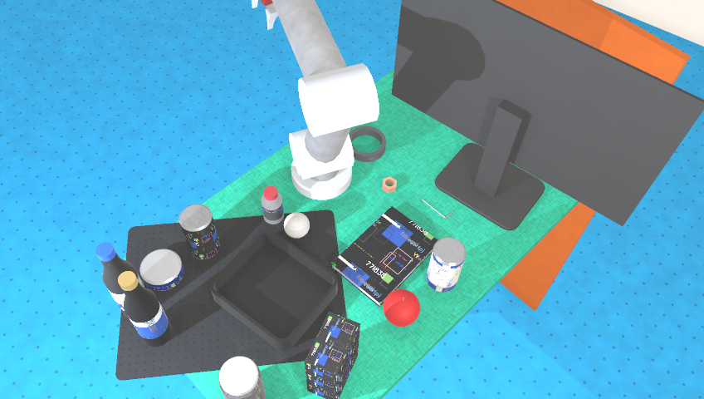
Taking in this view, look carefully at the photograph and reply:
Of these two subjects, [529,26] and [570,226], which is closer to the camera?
[529,26]

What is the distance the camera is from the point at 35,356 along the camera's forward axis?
7.095 feet

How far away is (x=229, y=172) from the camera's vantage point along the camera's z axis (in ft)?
8.595

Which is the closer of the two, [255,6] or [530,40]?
[530,40]

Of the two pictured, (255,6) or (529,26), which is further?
(255,6)

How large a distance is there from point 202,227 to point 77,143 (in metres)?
1.659

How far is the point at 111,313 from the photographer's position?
7.403 ft

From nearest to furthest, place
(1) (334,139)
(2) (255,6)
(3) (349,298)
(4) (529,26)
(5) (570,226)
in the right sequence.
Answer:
(4) (529,26) → (1) (334,139) → (3) (349,298) → (2) (255,6) → (5) (570,226)

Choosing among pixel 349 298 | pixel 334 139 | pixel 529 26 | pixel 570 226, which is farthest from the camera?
pixel 570 226

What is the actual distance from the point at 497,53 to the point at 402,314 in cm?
53.5

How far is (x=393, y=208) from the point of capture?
145.1 centimetres

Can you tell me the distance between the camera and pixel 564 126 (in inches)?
48.92

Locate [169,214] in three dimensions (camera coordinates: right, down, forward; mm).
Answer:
(-708, 56, 2498)

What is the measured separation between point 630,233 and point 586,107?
150.4 centimetres

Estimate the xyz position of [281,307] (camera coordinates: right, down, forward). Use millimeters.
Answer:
(-144, 223, 1321)

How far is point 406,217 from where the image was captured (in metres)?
1.438

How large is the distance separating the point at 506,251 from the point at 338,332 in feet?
1.571

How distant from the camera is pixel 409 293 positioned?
1.282 metres

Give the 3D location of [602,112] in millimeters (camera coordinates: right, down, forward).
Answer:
(453, -157, 1163)

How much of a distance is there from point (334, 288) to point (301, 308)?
0.081 meters

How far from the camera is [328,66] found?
1159 mm

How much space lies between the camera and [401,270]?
1361 mm

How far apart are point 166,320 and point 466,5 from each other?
82.7cm
